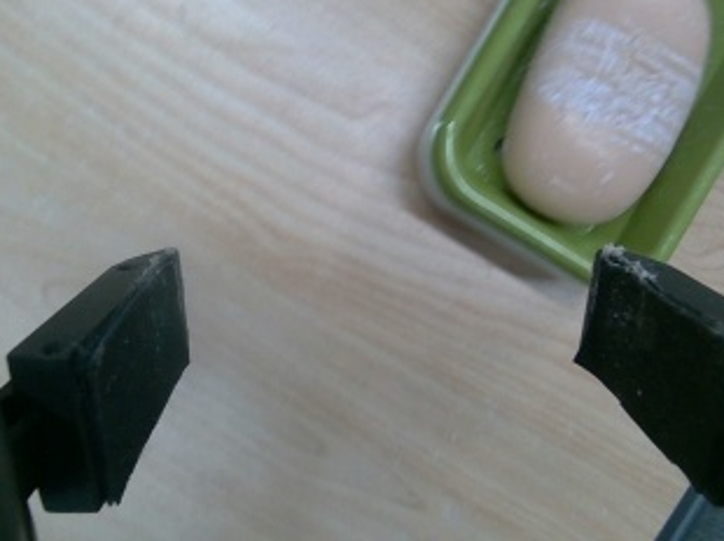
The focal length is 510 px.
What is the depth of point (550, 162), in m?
0.166
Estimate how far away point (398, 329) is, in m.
0.204
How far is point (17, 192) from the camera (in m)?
0.188
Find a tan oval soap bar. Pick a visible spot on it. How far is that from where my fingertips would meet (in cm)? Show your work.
Where the fingertips would meet: pixel (396, 290), depth ≈ 11.2 cm
Tan oval soap bar: pixel (613, 78), depth ≈ 16.4 cm
Ahead = object depth − fingertip depth = 16.4 − 11.2 = 5.2 cm
Right of the fingertips ≈ 7.5 cm
Down from the fingertips ≈ -6.6 cm
Total distance = √(ahead² + right² + down²) = √(5.2² + 7.5² + (-6.6)²) = 11.3 cm
